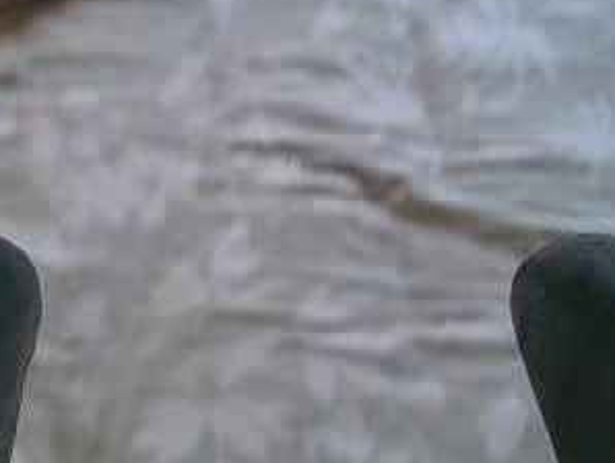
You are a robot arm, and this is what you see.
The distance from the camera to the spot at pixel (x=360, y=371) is 415 millimeters.
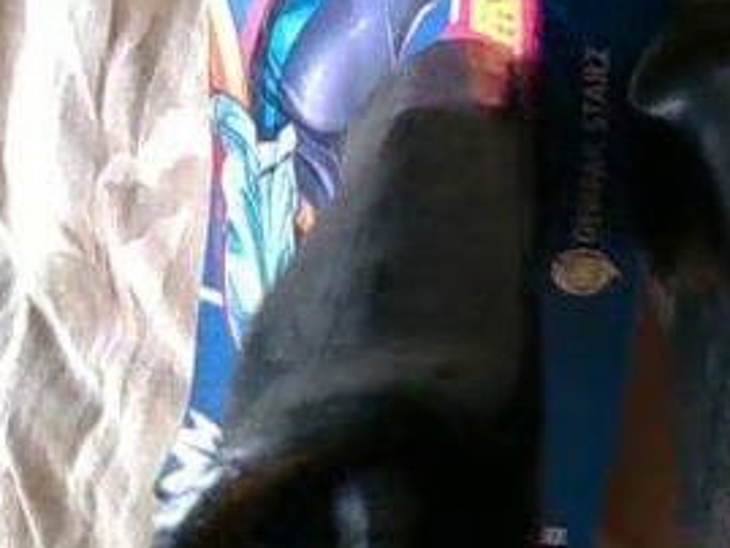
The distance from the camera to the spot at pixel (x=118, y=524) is 311 millimeters.
